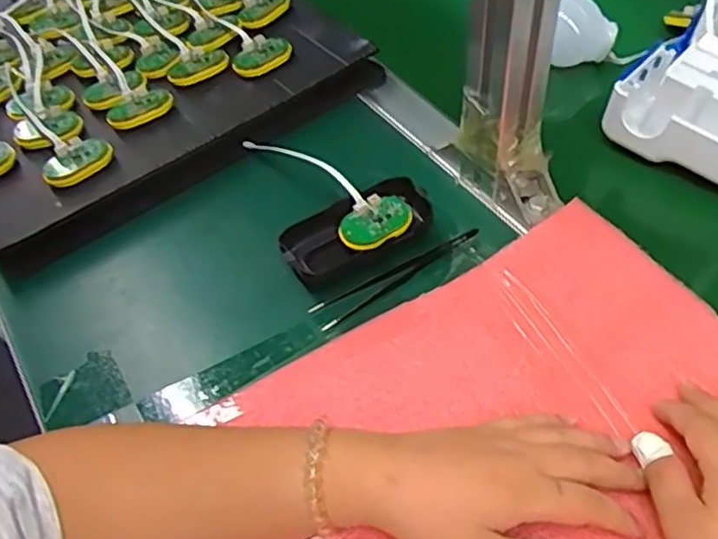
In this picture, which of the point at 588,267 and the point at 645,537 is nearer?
the point at 645,537

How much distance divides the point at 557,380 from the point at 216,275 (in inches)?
9.61

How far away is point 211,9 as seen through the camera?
66.8 cm

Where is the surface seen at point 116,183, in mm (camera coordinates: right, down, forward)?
(-191, -68, 534)

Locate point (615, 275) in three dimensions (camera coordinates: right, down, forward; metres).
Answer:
(0.172, 0.004, 0.459)

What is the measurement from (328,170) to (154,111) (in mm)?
166

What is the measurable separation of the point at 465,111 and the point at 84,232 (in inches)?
11.98

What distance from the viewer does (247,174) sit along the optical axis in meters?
0.56

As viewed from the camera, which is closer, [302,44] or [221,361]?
[221,361]

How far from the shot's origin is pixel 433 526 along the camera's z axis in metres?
0.32

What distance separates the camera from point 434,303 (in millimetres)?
458

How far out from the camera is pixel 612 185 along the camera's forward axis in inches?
23.24

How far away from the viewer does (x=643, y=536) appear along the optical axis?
35.3 cm

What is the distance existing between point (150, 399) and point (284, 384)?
91mm

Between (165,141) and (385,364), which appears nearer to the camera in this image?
(385,364)

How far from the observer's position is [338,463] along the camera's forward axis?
1.081ft

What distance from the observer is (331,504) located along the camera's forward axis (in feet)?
1.06

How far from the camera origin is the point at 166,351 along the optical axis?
460 mm

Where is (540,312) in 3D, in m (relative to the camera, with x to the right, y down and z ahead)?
(0.118, 0.028, 0.446)

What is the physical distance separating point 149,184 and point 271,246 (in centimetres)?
12.5

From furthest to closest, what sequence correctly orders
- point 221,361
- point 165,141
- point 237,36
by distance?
point 237,36
point 165,141
point 221,361

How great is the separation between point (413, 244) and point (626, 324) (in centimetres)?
15.2

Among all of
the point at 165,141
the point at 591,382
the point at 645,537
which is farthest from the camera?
the point at 165,141
